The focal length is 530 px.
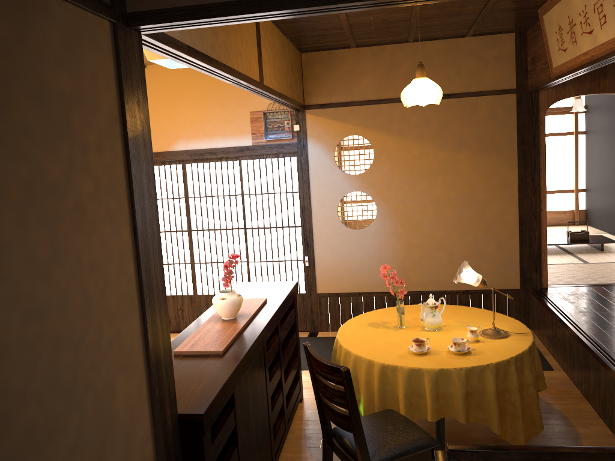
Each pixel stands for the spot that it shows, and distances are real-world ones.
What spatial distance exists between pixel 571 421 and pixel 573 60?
258 centimetres

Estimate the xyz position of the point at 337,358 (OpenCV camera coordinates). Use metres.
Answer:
(0.20, 0.97, 3.62)

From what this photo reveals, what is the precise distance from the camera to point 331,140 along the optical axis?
5666mm

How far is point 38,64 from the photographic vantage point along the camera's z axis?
4.57 ft

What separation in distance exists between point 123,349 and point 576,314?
13.5 feet

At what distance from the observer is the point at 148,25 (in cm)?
184

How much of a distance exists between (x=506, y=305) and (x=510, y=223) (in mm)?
864

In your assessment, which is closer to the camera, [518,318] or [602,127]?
[518,318]

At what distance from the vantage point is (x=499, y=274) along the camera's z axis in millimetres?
5560

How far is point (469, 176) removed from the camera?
18.0 ft

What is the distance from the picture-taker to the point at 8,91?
1.28 meters

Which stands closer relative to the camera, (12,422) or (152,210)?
(12,422)

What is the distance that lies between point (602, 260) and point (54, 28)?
677 cm

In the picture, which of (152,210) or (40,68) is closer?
(40,68)

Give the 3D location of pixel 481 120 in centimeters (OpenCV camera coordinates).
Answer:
(177, -96, 541)

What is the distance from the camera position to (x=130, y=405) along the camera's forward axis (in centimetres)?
178

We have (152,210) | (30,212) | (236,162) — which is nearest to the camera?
(30,212)

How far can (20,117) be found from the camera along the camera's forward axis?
1.32 meters

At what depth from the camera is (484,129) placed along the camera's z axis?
541 cm

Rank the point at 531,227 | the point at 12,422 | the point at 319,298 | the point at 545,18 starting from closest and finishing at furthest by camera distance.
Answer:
1. the point at 12,422
2. the point at 545,18
3. the point at 531,227
4. the point at 319,298

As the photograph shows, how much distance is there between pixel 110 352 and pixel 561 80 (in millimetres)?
4128

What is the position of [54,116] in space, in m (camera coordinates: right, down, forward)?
(-0.69, -0.27, 1.45)

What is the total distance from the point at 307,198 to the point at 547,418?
10.1 ft
